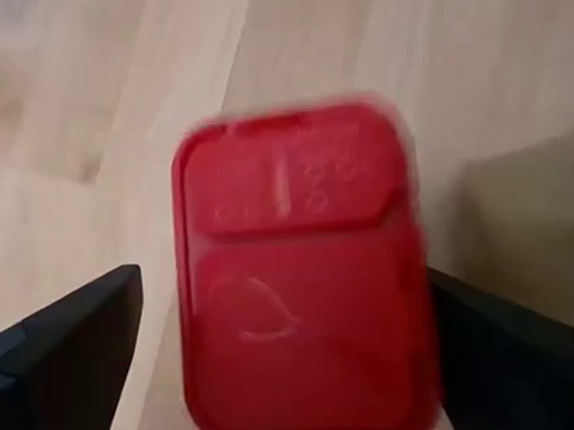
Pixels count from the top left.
Sideways and up-down adjustment to point the claw at the red-lidded spice box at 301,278? Use cm.
0.4 cm to the right, 1.4 cm up

Sideways and up-down adjustment to point the claw at the lid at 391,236? Use cm.
2.0 cm to the right, 2.3 cm up

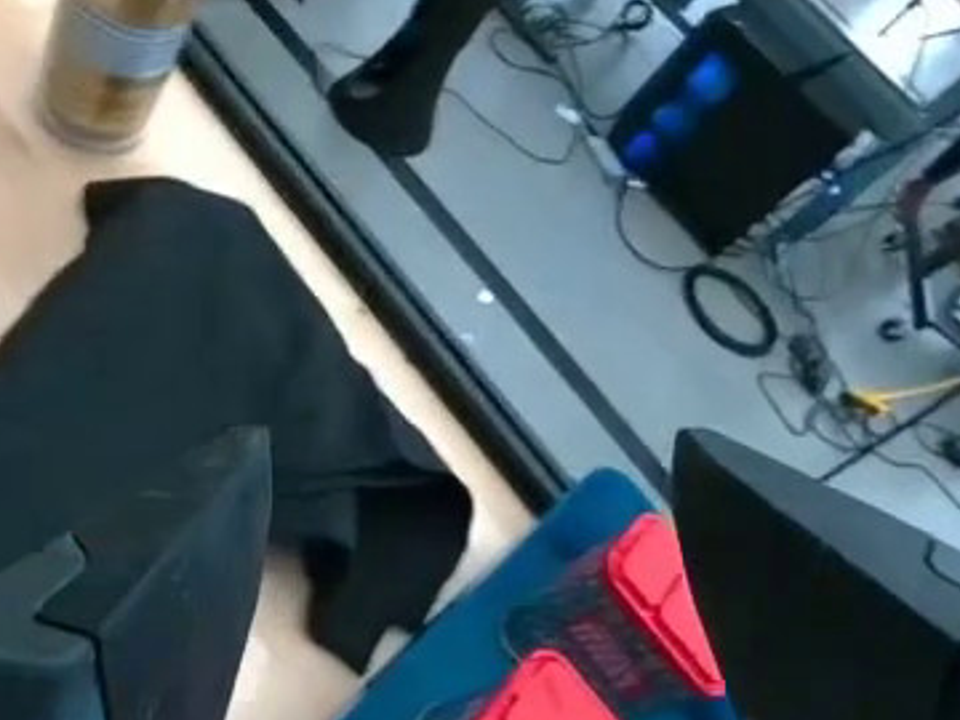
Sideways and up-down adjustment to point the claw at the red boxes at 558,668? Use cm.
4.7 cm to the right, 16.4 cm down

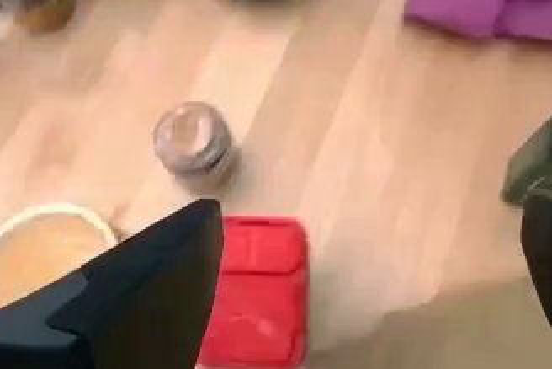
Sideways and up-down adjustment to point the claw at the red box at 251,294? Use cm.
3.7 cm to the left, 8.9 cm down

